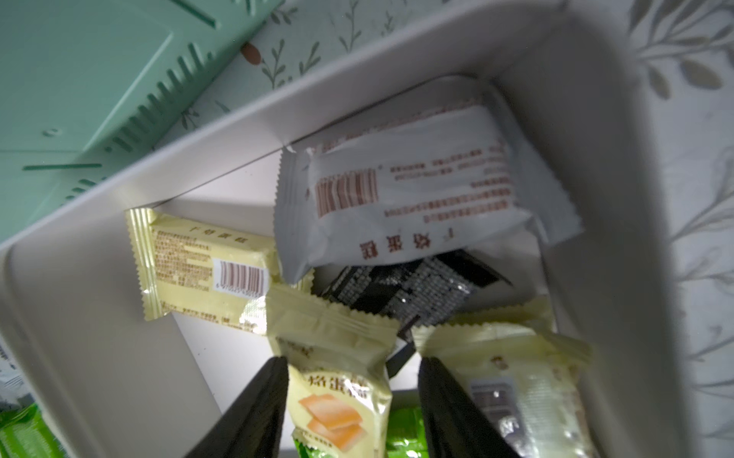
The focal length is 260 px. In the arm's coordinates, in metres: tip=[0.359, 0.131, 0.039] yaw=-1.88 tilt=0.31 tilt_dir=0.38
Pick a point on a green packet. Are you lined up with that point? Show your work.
Green packet: at (406, 444)
Where the gripper would land: (357, 370)
Gap right in the image: about 0.020 m
Gap up in the image: about -0.046 m
Image right, in the arm's axes = (cos(yaw), sin(yaw)) = (cos(-1.88), sin(-1.88)) = (-0.304, -0.953)
Image up, in the arm's axes = (-sin(yaw), cos(yaw)) = (0.953, -0.304)
Move = gap right * image right + gap up * image up = 0.020 * (-0.304, -0.953) + (-0.046) * (0.953, -0.304) = (-0.050, -0.005) m
New position = tip + move = (0.359, 0.131) + (-0.050, -0.005) = (0.309, 0.126) m
Length of the move = sqrt((-0.050)^2 + (-0.005)^2) = 0.050 m
Lined up (within 0.02 m)? 0.050 >= 0.02, so no
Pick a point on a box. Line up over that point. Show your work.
Box: at (116, 377)
Where the gripper would land: (357, 370)
Gap right in the image: about -0.107 m
Gap up in the image: about -0.017 m
Image right, in the arm's axes = (cos(yaw), sin(yaw)) = (cos(-1.88), sin(-1.88)) = (-0.304, -0.953)
Image up, in the arm's axes = (-sin(yaw), cos(yaw)) = (0.953, -0.304)
Move = gap right * image right + gap up * image up = -0.107 * (-0.304, -0.953) + (-0.017) * (0.953, -0.304) = (0.016, 0.107) m
New position = tip + move = (0.359, 0.131) + (0.016, 0.107) = (0.375, 0.238) m
Length of the move = sqrt(0.016^2 + 0.107^2) = 0.108 m
Already lined up (within 0.02 m)? 0.108 >= 0.02, so no
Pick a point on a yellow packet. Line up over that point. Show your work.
Yellow packet: at (207, 269)
Where the gripper would land: (357, 370)
Gap right in the image: about -0.071 m
Gap up in the image: about 0.027 m
Image right, in the arm's axes = (cos(yaw), sin(yaw)) = (cos(-1.88), sin(-1.88)) = (-0.304, -0.953)
Image up, in the arm's axes = (-sin(yaw), cos(yaw)) = (0.953, -0.304)
Move = gap right * image right + gap up * image up = -0.071 * (-0.304, -0.953) + 0.027 * (0.953, -0.304) = (0.047, 0.059) m
New position = tip + move = (0.359, 0.131) + (0.047, 0.059) = (0.406, 0.190) m
Length of the move = sqrt(0.047^2 + 0.059^2) = 0.075 m
Already lined up (within 0.02 m)? 0.075 >= 0.02, so no
